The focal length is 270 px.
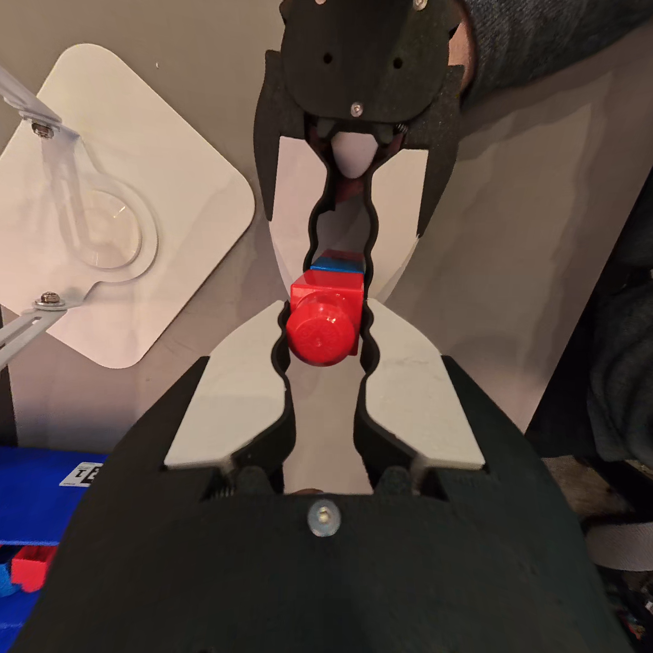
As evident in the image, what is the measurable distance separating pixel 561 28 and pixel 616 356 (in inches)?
12.04

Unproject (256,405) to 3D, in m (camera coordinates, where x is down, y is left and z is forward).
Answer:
(0.022, 0.019, 0.074)

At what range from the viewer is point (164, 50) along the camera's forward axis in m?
0.206

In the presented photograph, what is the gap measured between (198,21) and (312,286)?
24.3cm

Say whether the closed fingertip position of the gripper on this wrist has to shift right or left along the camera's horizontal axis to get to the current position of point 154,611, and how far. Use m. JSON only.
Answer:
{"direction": "left", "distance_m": 0.024}

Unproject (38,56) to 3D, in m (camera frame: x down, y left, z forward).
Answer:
(-0.197, 0.210, 0.200)

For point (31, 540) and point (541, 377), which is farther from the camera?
point (541, 377)

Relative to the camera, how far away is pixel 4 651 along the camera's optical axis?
27.8cm

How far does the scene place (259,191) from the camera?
0.241 meters

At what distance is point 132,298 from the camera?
0.253m

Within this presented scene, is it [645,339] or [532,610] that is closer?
[532,610]

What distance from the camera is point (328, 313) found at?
10.0cm

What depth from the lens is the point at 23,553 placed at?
0.973ft

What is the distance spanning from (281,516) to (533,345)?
357mm

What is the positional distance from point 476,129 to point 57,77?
333mm

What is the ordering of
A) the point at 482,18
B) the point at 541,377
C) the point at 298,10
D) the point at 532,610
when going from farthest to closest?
the point at 541,377 > the point at 482,18 > the point at 298,10 > the point at 532,610

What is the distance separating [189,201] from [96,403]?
0.227 m

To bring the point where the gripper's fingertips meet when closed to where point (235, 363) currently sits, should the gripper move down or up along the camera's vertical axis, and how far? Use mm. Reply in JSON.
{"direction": "down", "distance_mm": 22}

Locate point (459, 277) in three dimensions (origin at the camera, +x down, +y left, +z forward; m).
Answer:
(-0.051, -0.136, 0.280)

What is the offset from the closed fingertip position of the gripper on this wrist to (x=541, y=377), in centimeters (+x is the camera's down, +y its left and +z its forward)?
(7.1, -25.5, 18.2)

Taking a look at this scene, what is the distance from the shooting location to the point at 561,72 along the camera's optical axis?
0.233 meters

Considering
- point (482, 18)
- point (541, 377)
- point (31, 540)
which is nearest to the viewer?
point (482, 18)

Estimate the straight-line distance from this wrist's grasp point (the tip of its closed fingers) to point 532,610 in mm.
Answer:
119

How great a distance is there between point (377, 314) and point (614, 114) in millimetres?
330

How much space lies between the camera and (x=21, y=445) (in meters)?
0.289

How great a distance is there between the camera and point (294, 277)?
158 mm
